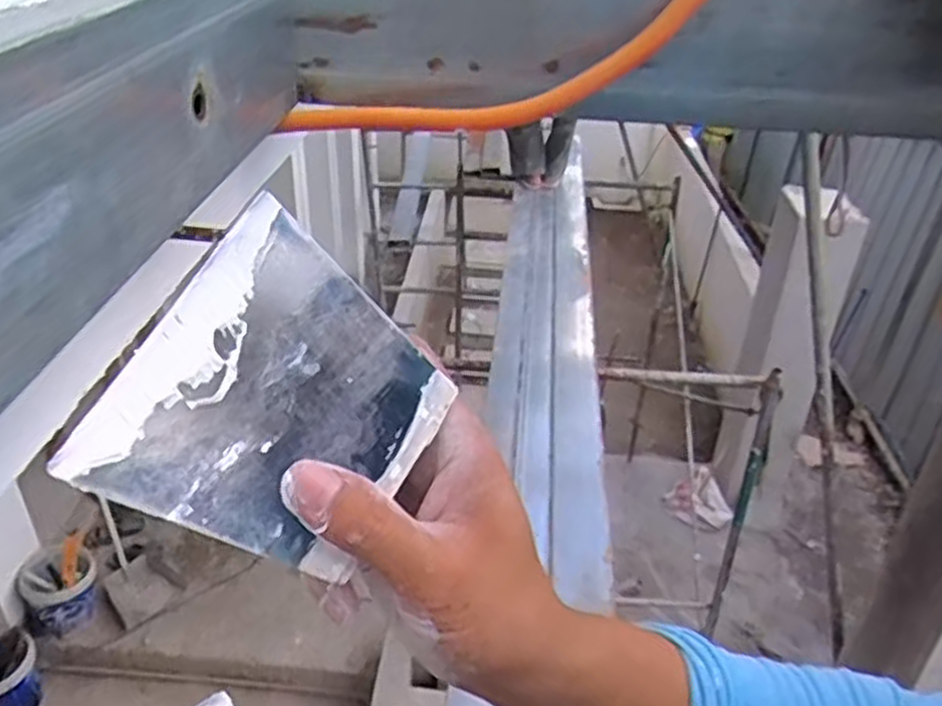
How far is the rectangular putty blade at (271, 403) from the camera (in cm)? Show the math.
Edge pixels: (274, 198), (56, 479)
Actual size ~ 12.0 cm
Size in the image = sqrt((274 - 56)**2 + (479 - 198)**2) = 356 px
Focal length ~ 780 px
Depth = focal length * actual size / size in the image = 780 * 12.0 / 356 = 26.3 cm
